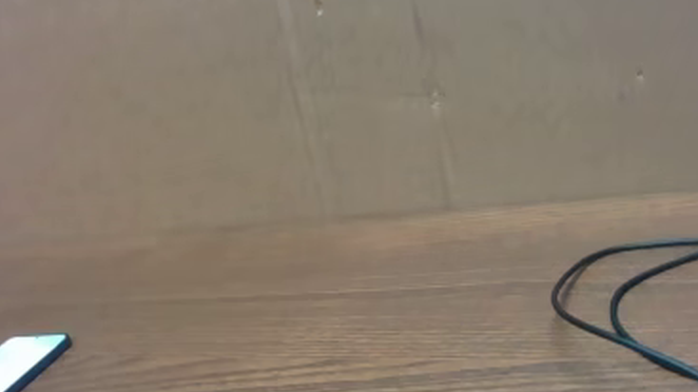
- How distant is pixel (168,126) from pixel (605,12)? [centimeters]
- 48.7 cm
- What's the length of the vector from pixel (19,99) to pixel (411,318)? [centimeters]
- 60.3 cm
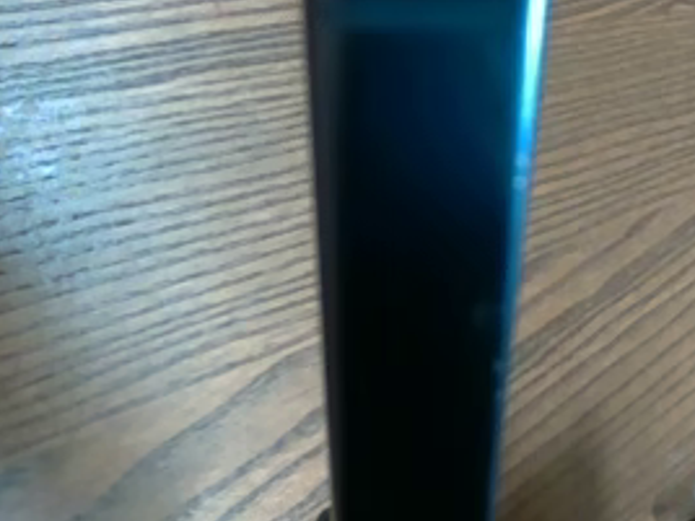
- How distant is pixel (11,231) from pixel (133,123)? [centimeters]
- 4.1 cm
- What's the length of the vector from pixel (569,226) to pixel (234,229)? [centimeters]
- 13.7 cm
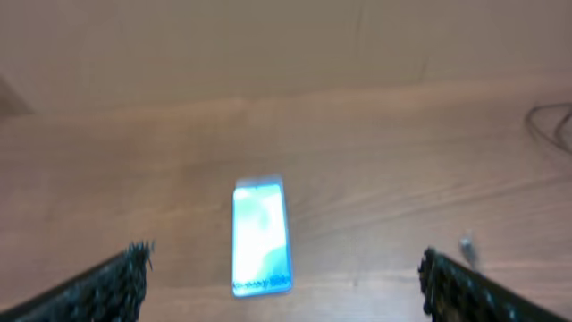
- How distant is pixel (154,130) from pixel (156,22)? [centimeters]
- 19.0 cm
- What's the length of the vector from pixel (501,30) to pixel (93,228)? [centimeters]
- 77.2 cm
